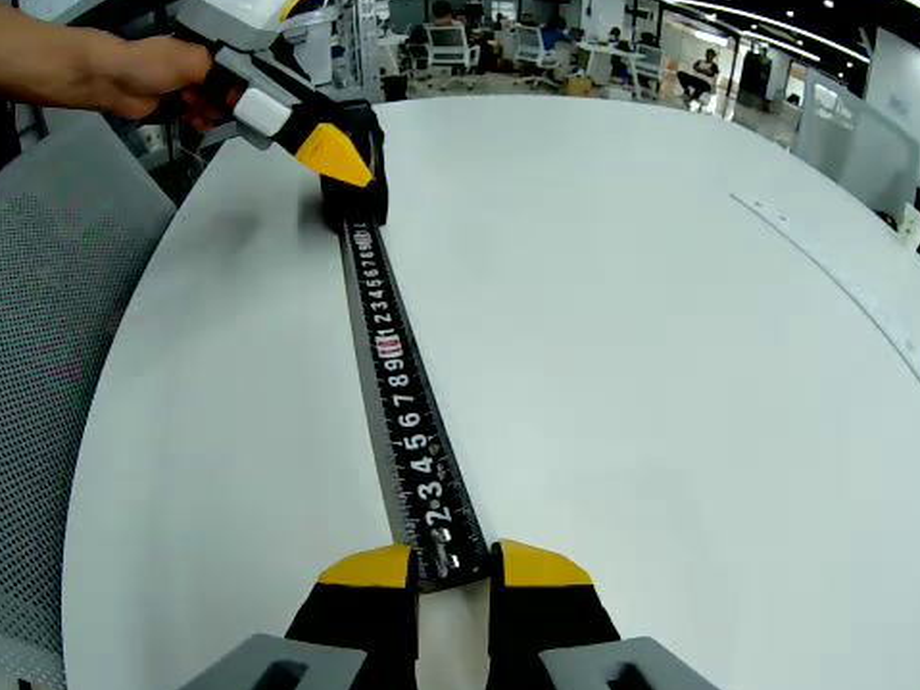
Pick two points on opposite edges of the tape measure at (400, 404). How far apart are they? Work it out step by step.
Physical size: about 2.5 cm
Edges: (370, 415), (430, 394)
Size in the image = sqrt((430 - 370)^2 + (415 - 394)^2) = 64 px
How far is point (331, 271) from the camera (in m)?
0.24
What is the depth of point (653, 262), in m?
0.25
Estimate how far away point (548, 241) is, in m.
0.26
